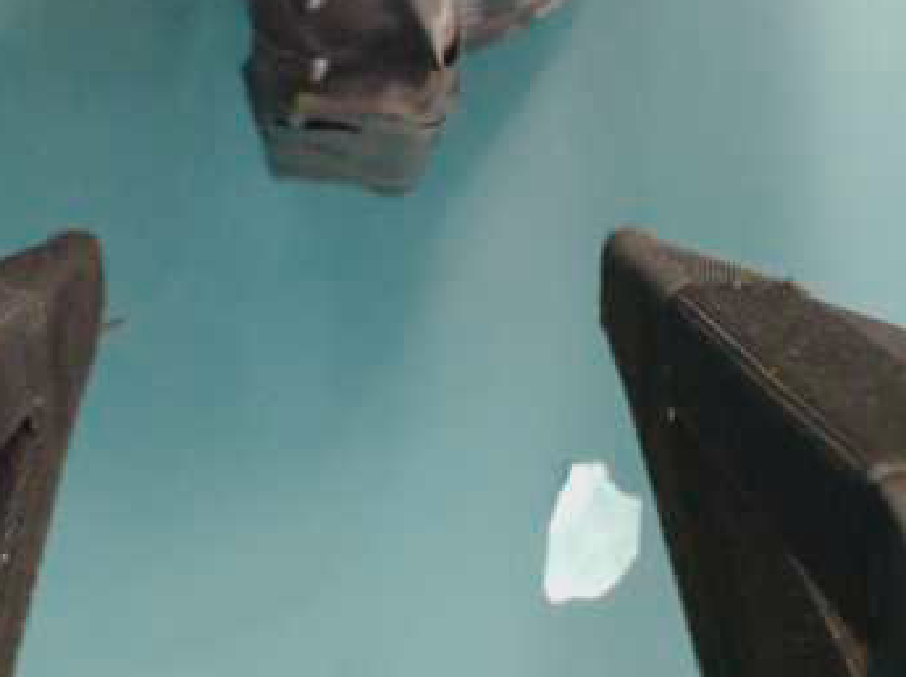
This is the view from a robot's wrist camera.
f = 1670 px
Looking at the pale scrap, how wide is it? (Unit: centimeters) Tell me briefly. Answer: The real-world width of the pale scrap is close to 1.3 cm.
